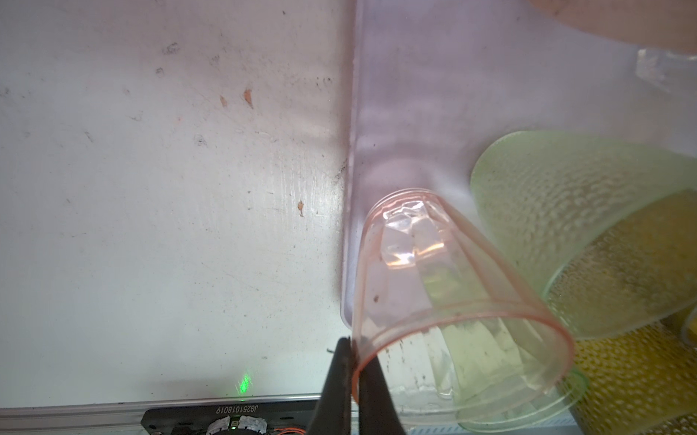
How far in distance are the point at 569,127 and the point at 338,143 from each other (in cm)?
12.9

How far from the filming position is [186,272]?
179 millimetres

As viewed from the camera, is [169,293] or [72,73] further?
[169,293]

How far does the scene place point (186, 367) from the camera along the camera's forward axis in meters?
0.243

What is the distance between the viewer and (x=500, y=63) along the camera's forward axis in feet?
0.380

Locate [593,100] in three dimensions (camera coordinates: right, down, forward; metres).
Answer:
(0.128, -0.058, 0.127)

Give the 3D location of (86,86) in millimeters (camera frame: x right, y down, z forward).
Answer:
(-120, -56, 115)

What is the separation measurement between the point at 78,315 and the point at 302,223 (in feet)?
0.632

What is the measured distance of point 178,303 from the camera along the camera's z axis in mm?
195

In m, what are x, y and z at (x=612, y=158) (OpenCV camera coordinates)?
(0.089, -0.019, 0.082)

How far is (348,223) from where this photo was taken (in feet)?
0.519

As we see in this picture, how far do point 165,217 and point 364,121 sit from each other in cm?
13.1

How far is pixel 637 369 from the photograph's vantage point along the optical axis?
0.416ft

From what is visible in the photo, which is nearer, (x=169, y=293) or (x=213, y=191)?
(x=213, y=191)

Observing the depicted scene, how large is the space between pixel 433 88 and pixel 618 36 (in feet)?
0.285

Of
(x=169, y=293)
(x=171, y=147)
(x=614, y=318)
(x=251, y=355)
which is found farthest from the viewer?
(x=251, y=355)

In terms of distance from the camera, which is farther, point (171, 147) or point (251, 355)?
point (251, 355)

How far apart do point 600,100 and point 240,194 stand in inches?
8.01

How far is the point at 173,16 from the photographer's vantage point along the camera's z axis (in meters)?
0.103

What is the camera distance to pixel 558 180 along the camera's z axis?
0.091 meters

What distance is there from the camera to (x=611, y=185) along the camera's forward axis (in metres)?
0.076

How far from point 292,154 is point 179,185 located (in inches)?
2.64

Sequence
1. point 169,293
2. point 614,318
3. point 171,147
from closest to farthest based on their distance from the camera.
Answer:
point 614,318 → point 171,147 → point 169,293
